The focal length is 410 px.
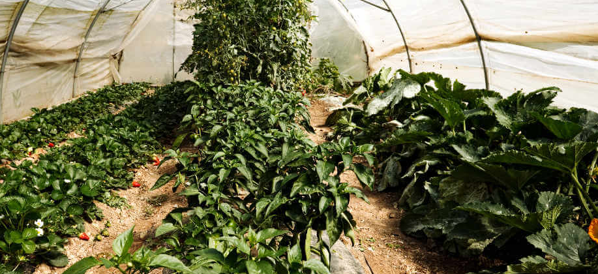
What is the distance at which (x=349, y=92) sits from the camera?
368 inches

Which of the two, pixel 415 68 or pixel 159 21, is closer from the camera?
pixel 415 68

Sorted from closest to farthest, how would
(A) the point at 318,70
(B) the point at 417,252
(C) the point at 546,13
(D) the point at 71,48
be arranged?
(B) the point at 417,252
(C) the point at 546,13
(D) the point at 71,48
(A) the point at 318,70

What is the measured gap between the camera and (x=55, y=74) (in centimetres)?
725

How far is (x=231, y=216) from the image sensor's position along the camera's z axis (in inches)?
89.4

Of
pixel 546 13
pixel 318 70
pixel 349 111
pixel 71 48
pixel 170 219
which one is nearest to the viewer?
pixel 170 219

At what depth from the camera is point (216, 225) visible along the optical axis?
87.8 inches

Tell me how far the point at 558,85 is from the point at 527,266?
10.6ft

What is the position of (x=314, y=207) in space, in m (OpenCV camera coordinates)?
(0.08, 0.39, 2.35)

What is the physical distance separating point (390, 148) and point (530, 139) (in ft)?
5.01

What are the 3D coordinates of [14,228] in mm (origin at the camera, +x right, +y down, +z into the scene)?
(-1839, 590, 2446)

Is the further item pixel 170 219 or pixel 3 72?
pixel 3 72

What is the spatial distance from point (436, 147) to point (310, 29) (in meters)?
6.22

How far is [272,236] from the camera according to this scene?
1.81 meters

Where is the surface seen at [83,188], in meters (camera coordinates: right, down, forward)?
(-1.70, 0.41, 3.03)

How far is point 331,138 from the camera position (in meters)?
5.38

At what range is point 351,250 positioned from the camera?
3.10 metres

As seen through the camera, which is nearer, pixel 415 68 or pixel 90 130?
pixel 90 130

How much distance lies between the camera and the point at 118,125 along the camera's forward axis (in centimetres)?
513

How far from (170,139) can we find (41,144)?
5.43 ft

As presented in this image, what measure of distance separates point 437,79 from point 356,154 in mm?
2767

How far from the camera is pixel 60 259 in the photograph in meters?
2.67

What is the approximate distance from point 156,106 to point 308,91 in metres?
3.53
